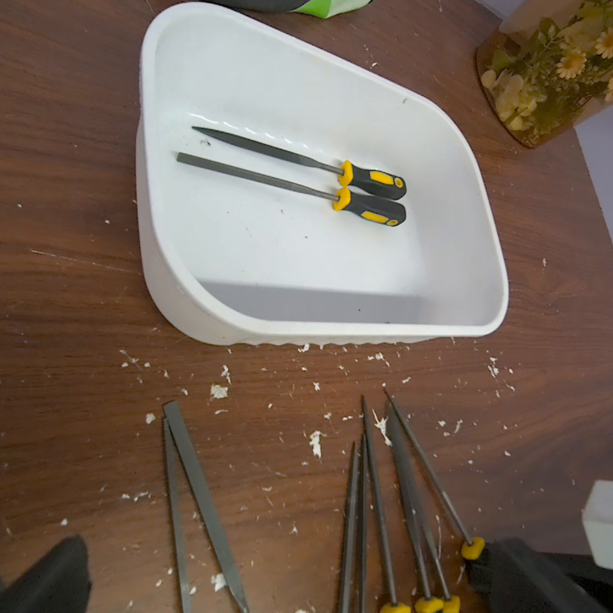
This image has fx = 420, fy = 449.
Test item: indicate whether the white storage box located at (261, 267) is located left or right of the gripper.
Left
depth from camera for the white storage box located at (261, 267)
26.5 cm
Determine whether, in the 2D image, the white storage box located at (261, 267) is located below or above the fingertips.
Above
